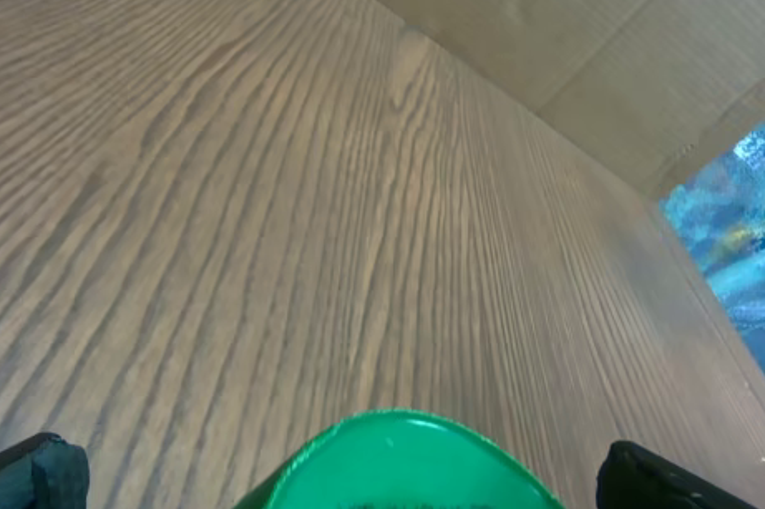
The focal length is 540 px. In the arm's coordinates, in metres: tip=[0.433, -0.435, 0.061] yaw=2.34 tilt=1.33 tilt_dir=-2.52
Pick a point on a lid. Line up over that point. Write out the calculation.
Lid: pixel (399, 506)
Where the gripper would land: (336, 462)
Error right in the picture ≈ -0.001 m
Error up in the picture ≈ -0.016 m
Picture right, in the arm's axes = (cos(yaw), sin(yaw)) = (cos(2.34), sin(2.34)) = (-0.696, 0.718)
Picture up, in the arm's axes = (-sin(yaw), cos(yaw)) = (-0.718, -0.696)
Move = error right × picture right + error up × picture up = -0.001 × (-0.696, 0.718) + (-0.016) × (-0.718, -0.696) = (0.012, 0.010) m
Target = tip + move = (0.433, -0.435) + (0.012, 0.010) = (0.445, -0.425) m
Distance to move = √(0.012² + 0.010²) = 0.016 m
Lined up before moving (within 0.02 m)? 0.016 < 0.02, so yes
